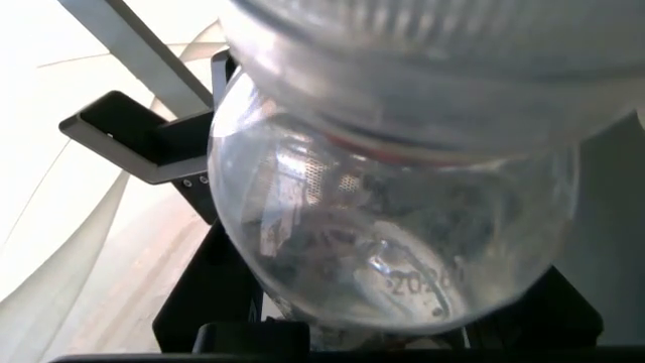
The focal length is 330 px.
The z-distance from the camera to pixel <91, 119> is 0.20 m.
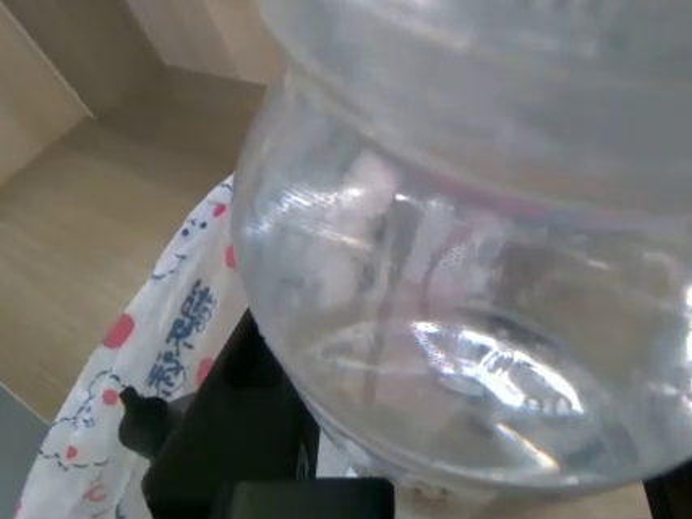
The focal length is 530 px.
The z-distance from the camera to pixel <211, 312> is 0.46 m.
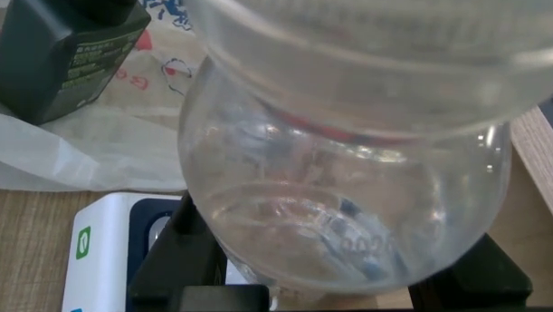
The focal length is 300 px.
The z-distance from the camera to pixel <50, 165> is 0.17 m.
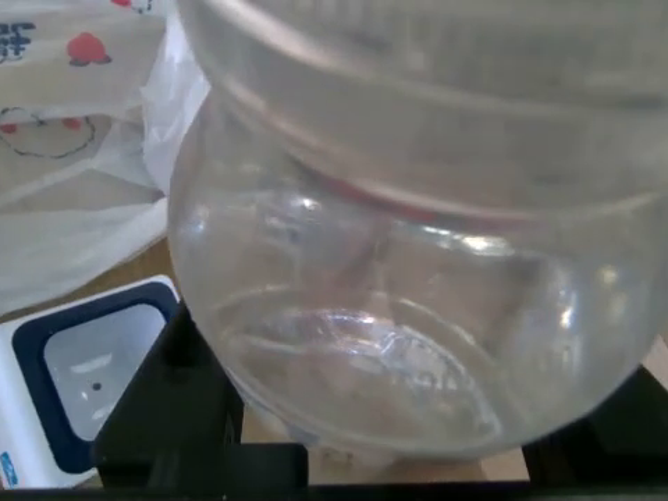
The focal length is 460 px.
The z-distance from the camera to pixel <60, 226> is 0.31 m.
